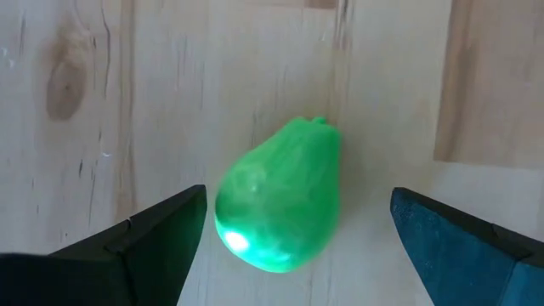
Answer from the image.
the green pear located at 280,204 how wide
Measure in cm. 4.3 centimetres
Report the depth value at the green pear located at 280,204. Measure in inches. 3.5 inches
